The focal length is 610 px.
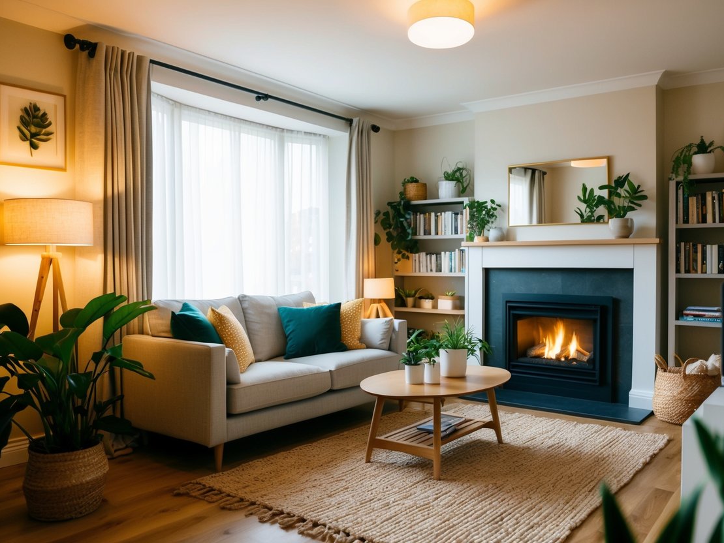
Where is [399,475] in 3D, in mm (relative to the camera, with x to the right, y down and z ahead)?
(192, 1035, 3089)

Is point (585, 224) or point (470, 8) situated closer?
point (470, 8)

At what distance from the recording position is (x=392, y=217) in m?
6.06

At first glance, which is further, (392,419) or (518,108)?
(518,108)

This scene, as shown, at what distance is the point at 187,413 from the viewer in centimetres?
323

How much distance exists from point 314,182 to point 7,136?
2824 mm

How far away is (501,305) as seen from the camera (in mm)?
5285

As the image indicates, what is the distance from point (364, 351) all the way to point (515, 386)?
5.15 feet

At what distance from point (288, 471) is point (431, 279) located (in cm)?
330

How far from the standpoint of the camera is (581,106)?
490 centimetres

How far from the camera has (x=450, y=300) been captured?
5.67 meters

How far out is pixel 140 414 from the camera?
351 cm

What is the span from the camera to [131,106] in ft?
12.3

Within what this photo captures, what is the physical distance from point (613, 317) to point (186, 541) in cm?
361

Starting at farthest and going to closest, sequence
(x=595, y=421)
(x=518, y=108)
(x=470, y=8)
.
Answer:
(x=518, y=108) → (x=595, y=421) → (x=470, y=8)

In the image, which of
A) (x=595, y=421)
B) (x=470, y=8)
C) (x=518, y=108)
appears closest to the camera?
(x=470, y=8)

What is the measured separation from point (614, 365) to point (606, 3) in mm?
2693

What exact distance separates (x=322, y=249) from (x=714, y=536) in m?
5.31

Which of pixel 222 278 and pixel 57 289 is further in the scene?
pixel 222 278

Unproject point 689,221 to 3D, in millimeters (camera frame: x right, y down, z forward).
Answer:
(2405, -367, 4469)

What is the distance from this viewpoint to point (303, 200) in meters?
5.63

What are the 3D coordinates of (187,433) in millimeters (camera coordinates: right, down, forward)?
(-928, 863, 3243)

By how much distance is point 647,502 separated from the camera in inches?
107
